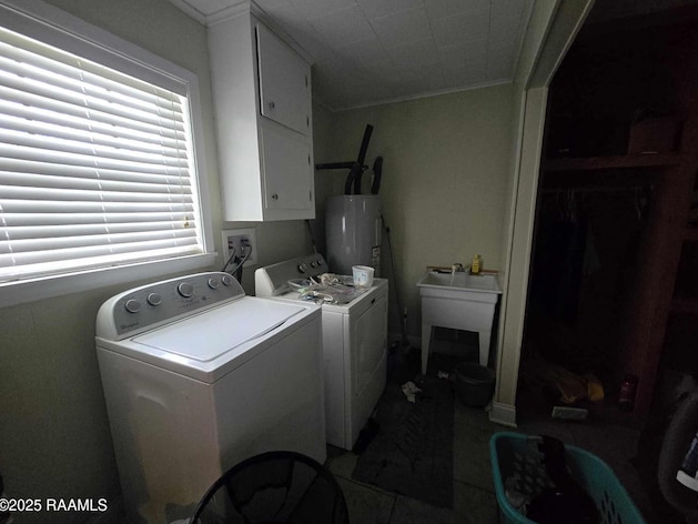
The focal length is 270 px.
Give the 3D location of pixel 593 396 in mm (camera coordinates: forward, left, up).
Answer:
(1746, -1571, -867)

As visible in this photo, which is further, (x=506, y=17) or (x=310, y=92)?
(x=310, y=92)

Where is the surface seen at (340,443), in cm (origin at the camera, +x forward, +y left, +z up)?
(157, 5, -104)

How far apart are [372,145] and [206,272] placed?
188 cm

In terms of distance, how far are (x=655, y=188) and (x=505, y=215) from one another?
0.78 metres

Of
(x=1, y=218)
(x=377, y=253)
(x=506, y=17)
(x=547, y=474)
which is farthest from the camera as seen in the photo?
(x=377, y=253)

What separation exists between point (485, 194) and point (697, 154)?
111 centimetres

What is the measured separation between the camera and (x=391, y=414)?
72.5 inches

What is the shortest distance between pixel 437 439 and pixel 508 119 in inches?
92.8

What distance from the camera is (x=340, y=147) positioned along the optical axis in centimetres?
269

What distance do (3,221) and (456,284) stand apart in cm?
259

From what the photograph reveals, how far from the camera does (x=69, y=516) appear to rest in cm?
105

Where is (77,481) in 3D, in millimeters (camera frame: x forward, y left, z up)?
(1065, 1051, -848)

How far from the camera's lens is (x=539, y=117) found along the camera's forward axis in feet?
4.72

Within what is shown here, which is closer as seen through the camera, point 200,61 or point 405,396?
point 200,61

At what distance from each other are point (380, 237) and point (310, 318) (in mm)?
1343

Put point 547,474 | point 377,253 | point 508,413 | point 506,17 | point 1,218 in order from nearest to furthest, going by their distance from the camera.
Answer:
point 1,218 → point 547,474 → point 506,17 → point 508,413 → point 377,253

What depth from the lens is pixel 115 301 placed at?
100 cm

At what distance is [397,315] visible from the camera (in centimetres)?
276

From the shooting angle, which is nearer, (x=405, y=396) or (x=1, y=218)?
(x=1, y=218)

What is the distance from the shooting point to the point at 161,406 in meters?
0.89

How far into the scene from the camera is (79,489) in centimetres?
107

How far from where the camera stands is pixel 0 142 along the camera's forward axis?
858 millimetres
